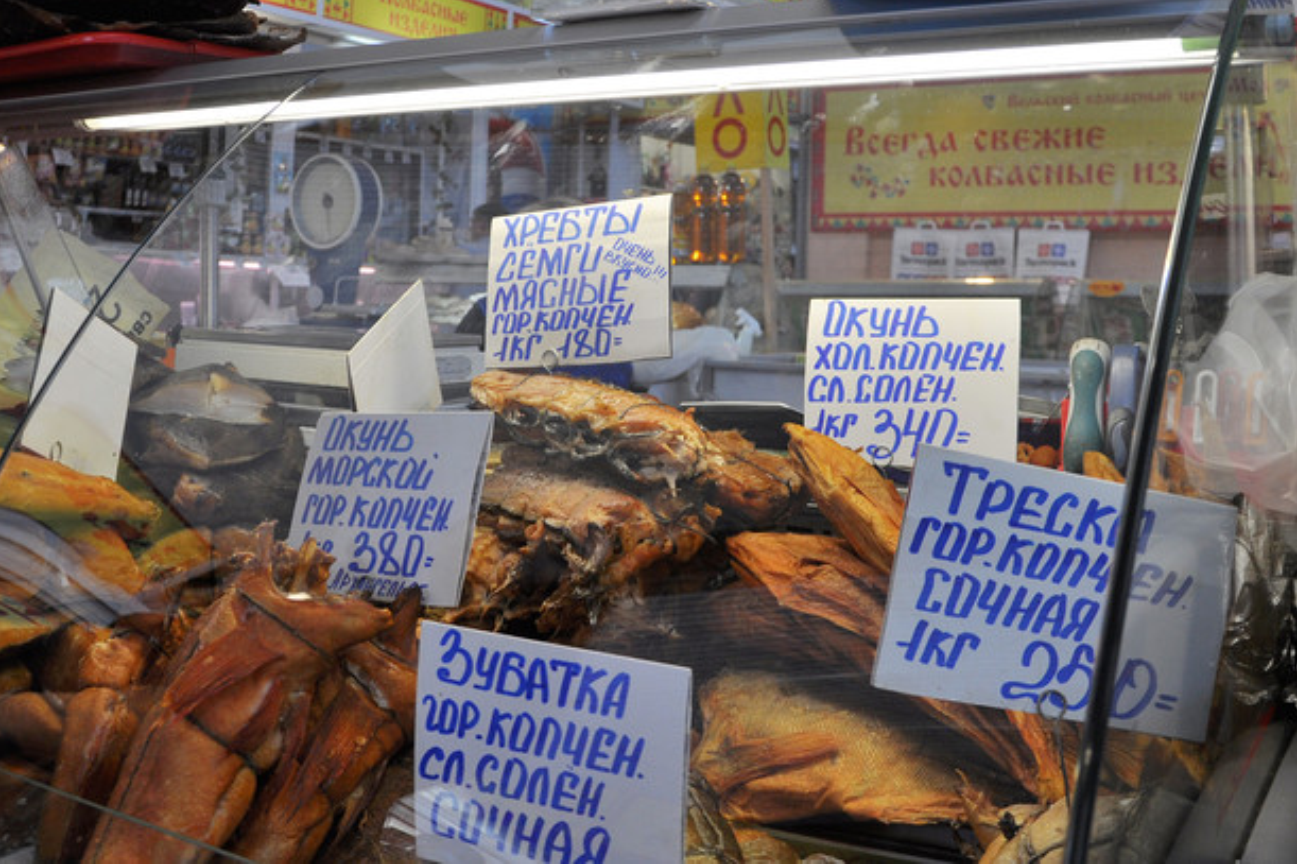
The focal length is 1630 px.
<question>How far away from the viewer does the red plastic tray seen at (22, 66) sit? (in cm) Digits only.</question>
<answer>163.0</answer>
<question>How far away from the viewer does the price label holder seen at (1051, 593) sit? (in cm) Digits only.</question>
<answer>101.0</answer>
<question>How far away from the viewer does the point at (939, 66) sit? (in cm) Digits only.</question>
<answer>122.8</answer>
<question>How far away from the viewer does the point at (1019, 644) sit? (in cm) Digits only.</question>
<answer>101.3</answer>
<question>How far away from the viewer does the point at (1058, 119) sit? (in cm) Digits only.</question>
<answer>120.9</answer>
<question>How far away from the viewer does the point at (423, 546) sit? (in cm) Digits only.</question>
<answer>120.4</answer>
